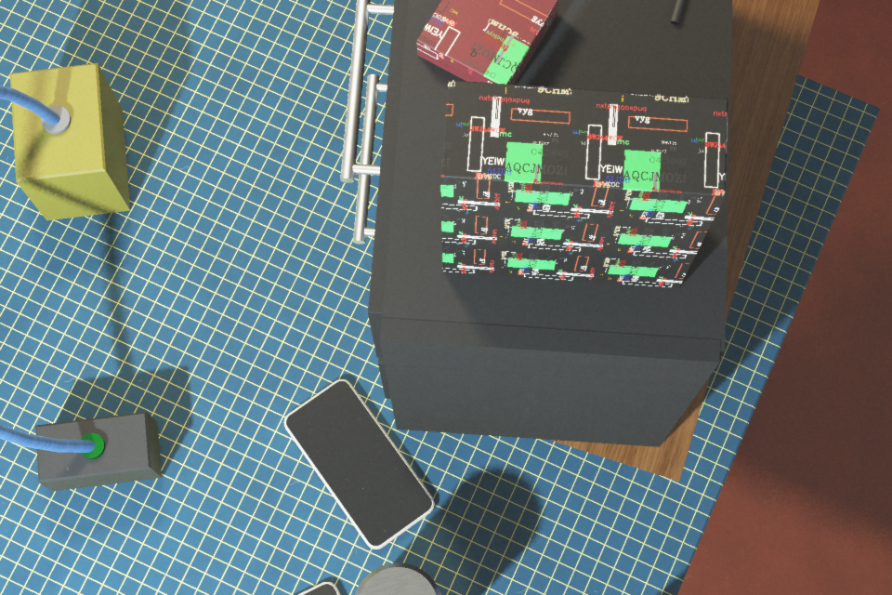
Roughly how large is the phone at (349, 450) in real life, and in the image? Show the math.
Real span: about 14.7 cm
Edge pixels: (312, 397), (405, 529)
Apparent span = sqrt((405 - 312)^2 + (529 - 397)^2) = 161 px
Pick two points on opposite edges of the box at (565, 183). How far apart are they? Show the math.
Real span: about 16.8 cm
Edge pixels: (440, 175), (725, 194)
Apparent span = sqrt((725 - 440)^2 + (194 - 175)^2) = 286 px
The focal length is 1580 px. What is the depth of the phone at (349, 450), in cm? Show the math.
Distance from the camera = focal length * real span / apparent span = 1580 * 14.7 / 161 = 144.3 cm
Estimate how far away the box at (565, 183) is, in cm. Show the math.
Distance from the camera = focal length * real span / apparent span = 1580 * 16.8 / 286 = 92.8 cm
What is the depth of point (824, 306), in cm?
235.2
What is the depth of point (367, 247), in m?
1.49
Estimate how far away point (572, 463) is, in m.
1.43
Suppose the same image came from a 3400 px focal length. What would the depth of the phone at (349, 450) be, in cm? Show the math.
Distance from the camera = focal length * real span / apparent span = 3400 * 14.7 / 161 = 310.4 cm
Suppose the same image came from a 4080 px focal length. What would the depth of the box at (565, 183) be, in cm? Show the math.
Distance from the camera = focal length * real span / apparent span = 4080 * 16.8 / 286 = 239.7 cm
